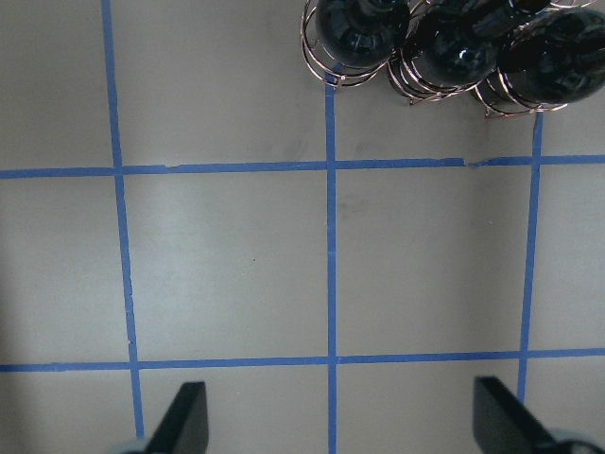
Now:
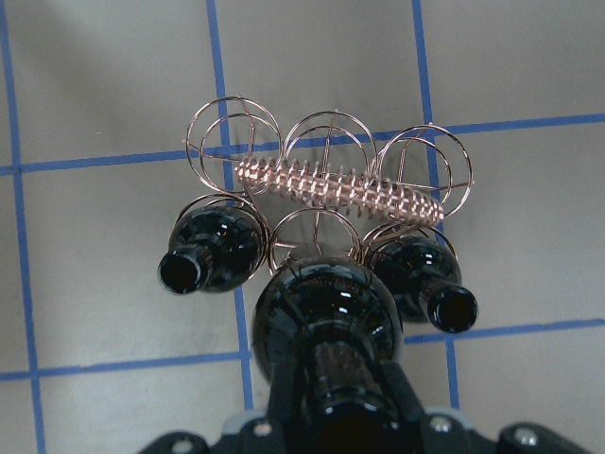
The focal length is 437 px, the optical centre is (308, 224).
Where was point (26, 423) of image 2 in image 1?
[110, 218]
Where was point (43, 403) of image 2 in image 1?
[127, 200]
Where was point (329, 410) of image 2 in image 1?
moved
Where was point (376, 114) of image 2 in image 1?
out of view
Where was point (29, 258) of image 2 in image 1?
[114, 47]
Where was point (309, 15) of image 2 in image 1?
out of view
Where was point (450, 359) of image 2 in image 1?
[534, 184]
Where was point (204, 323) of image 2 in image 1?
[293, 129]
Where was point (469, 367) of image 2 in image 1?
[551, 193]
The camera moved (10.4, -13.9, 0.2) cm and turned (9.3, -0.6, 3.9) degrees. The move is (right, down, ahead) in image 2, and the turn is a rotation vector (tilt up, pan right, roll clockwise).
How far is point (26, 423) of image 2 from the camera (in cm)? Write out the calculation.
In image 1: (110, 218)
Lens distortion: small
Without the rotation = (110, 218) rotated by (-9.3, 0.6, -3.9) degrees = (115, 303)
Shift in y = 303 - 423 = -120 px
Pixels from centre = 303 - 224 = 79 px
Depth = (focal length × move down - pixels from centre × move ahead) / shift = (437 × (-13.9) - 79 × 0.2) / (-120) = (-6074.3 - 15.8) / (-120) = -6090.1 / (-120) = 50.8 cm
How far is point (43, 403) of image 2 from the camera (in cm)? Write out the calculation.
In image 1: (127, 200)
Lens distortion: small
Without the rotation = (127, 200) rotated by (-9.3, 0.6, -3.9) degrees = (132, 283)
Shift in y = 283 - 403 = -120 px
Pixels from centre = 283 - 224 = 59 px
Depth = (focal length × move down - pixels from centre × move ahead) / shift = (437 × (-13.9) - 59 × 0.2) / (-120) = (-6074.3 - 11.8) / (-120) = -6086.1 / (-120) = 50.7 cm
